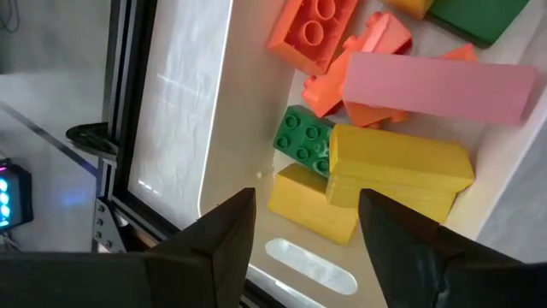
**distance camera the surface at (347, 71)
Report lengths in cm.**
The surface at (347, 71) sits about 14.0 cm away.

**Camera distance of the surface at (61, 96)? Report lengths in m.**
Roughly 1.797 m.

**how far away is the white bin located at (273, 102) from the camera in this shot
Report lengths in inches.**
The camera is 7.5 in from the white bin located at (273, 102).

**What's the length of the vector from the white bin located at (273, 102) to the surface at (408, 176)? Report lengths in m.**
Just about 0.097 m.

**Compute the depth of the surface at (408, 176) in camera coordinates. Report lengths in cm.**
It's 14.7 cm away.

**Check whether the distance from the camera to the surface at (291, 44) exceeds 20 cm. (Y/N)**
N.

